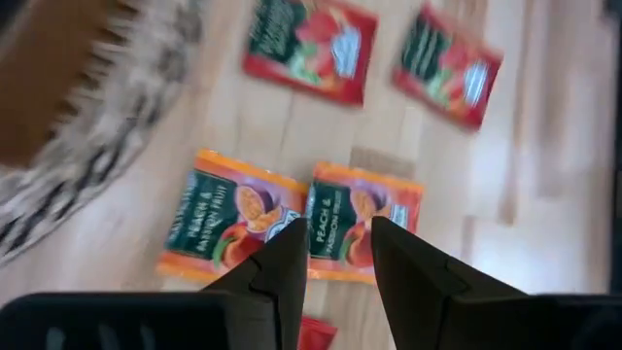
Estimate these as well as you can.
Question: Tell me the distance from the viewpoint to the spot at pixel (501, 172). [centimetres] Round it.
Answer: About 23cm.

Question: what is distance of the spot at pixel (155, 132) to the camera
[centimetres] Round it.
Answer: About 16cm.

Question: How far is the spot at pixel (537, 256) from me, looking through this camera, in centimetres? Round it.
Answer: About 23cm.

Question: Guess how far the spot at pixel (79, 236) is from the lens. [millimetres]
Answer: About 148mm.

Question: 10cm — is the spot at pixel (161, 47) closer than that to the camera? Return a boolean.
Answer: False

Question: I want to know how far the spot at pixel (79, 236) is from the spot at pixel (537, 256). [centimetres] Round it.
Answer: About 29cm.

